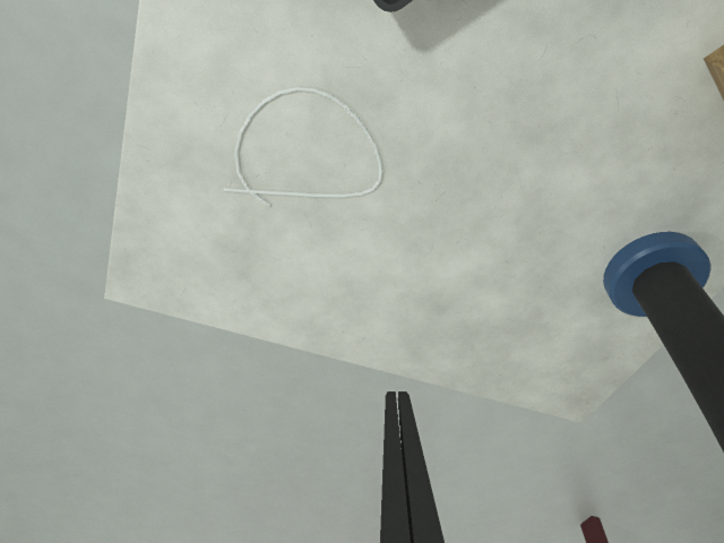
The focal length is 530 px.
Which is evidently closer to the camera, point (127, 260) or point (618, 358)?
point (127, 260)

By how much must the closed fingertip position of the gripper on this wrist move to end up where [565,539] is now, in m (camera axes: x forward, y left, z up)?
(2.292, -0.921, -1.192)

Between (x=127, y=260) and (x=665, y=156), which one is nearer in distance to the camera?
(x=665, y=156)

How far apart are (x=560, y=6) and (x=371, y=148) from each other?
0.168m

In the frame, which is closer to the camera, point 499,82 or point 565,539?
point 499,82

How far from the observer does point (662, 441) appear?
1.975 metres

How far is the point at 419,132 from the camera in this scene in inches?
16.77

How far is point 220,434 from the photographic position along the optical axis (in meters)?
1.942

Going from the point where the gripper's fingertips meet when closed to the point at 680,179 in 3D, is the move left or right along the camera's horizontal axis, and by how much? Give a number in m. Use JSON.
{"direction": "right", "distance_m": 0.261}

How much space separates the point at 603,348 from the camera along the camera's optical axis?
0.579 metres

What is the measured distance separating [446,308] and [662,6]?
12.07 inches

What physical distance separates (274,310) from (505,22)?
33.3 cm

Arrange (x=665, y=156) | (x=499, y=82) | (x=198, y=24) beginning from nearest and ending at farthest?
(x=198, y=24) < (x=499, y=82) < (x=665, y=156)

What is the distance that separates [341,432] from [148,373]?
0.698m

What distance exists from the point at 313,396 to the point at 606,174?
149.8cm

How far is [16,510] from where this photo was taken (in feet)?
7.447

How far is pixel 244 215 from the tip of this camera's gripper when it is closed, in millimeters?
356

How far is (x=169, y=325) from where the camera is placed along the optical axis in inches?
63.09

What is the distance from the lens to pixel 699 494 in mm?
2205

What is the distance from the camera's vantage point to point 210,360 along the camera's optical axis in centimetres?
169.8

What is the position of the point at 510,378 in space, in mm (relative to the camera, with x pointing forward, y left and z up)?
(608, -170, -122)

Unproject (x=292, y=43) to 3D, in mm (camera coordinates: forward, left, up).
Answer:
(384, 50, 164)

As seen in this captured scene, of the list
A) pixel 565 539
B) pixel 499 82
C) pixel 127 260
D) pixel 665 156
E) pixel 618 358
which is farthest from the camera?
pixel 565 539

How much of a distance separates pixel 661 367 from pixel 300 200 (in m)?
1.664

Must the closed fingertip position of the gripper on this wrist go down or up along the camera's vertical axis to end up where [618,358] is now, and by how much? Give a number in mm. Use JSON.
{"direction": "down", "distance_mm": 62}

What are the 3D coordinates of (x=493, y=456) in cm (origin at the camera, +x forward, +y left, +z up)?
(203.1, -50.3, -70.6)

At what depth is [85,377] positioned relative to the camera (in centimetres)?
174.6
